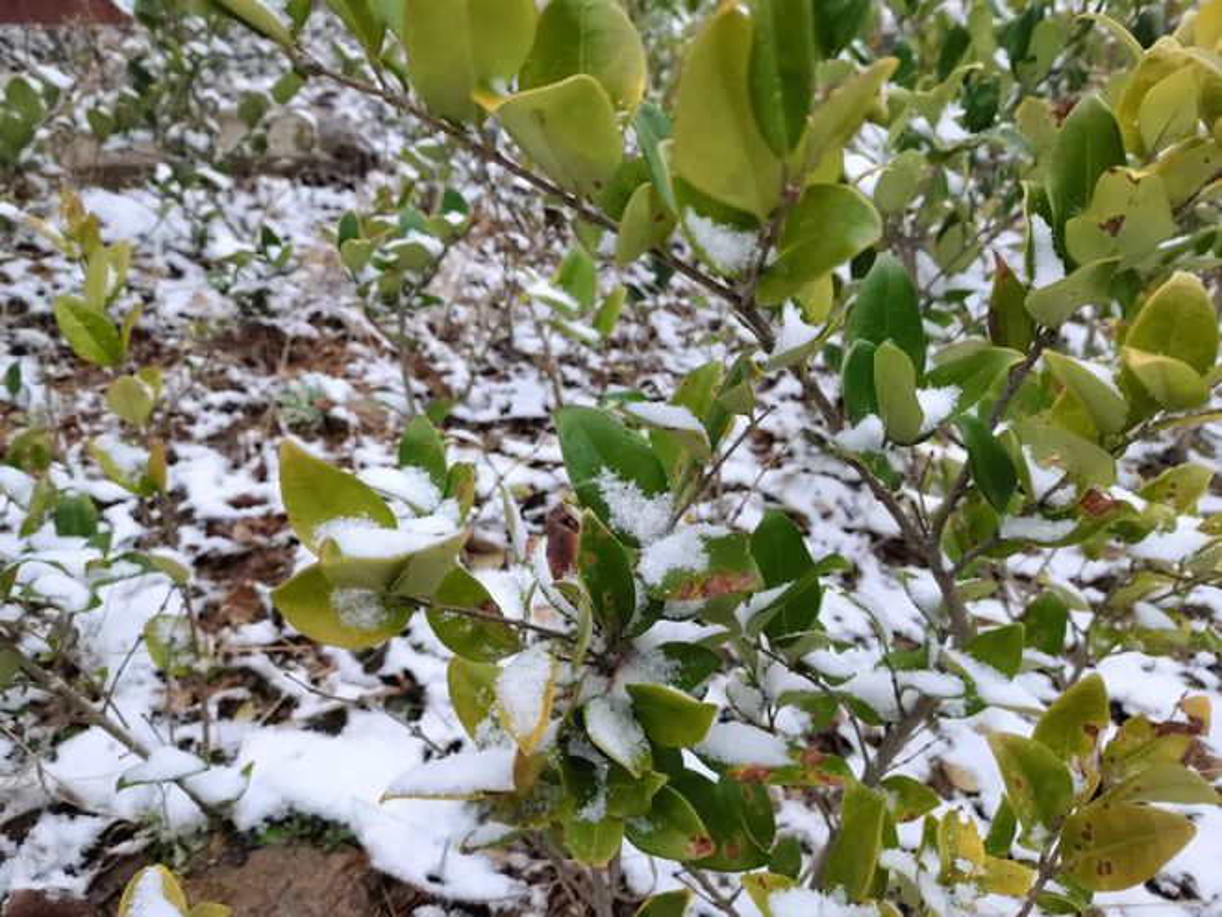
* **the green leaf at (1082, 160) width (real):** 2.7 cm
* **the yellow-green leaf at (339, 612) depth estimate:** 36.7 cm
